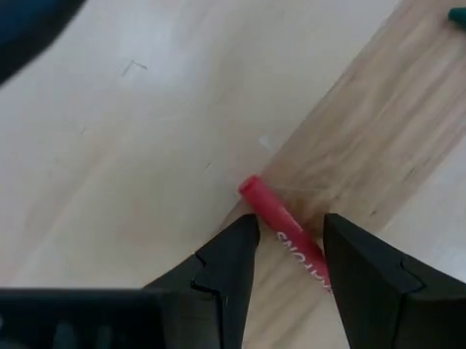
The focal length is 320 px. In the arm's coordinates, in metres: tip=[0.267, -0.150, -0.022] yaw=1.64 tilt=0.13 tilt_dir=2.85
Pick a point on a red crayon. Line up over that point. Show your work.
Red crayon: at (282, 234)
Where the gripper would land: (290, 230)
Error right in the picture ≈ -0.004 m
Error up in the picture ≈ 0.004 m
Picture right, in the arm's axes = (cos(yaw), sin(yaw)) = (cos(1.64), sin(1.64)) = (-0.069, 0.998)
Picture up, in the arm's axes = (-sin(yaw), cos(yaw)) = (-0.998, -0.069)
Move = error right × picture right + error up × picture up = -0.004 × (-0.069, 0.998) + 0.004 × (-0.998, -0.069) = (-0.004, -0.004) m
Target = tip + move = (0.267, -0.150) + (-0.004, -0.004) = (0.263, -0.154) m
Distance to move = √((-0.004)² + (-0.004)²) = 0.006 m
Already lined up (within 0.02 m)? 0.006 < 0.02, so yes
